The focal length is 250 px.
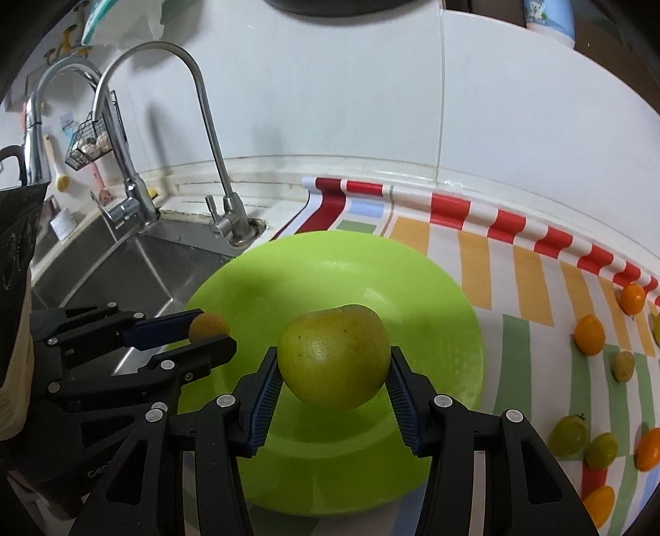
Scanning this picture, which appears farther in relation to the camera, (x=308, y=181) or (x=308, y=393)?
(x=308, y=181)

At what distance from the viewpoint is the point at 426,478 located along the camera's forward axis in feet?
0.300

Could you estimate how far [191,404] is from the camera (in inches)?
5.07

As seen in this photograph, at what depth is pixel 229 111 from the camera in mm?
279

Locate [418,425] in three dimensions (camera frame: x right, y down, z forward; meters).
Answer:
(0.027, 0.044, 0.068)

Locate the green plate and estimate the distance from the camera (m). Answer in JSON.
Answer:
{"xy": [331, 272], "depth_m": 0.214}

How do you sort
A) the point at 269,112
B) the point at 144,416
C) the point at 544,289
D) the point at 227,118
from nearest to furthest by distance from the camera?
the point at 144,416 → the point at 544,289 → the point at 269,112 → the point at 227,118

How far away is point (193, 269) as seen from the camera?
0.282 meters

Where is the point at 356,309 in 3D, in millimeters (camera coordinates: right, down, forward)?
(9, 10, 103)

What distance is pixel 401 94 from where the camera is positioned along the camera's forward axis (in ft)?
0.654

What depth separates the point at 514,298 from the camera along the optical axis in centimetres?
18.5

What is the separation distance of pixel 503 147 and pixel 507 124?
0.086ft

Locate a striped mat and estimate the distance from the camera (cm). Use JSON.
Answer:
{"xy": [486, 263], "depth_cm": 21.8}

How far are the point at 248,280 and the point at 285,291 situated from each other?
1.34 inches

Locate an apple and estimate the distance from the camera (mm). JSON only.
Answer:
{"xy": [334, 356], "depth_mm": 88}

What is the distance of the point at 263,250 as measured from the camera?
0.740 feet

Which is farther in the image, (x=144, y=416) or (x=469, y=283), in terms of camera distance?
(x=469, y=283)

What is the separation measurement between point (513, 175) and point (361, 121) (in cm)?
17.8

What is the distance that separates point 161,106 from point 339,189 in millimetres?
391

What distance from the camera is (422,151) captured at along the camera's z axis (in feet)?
0.777
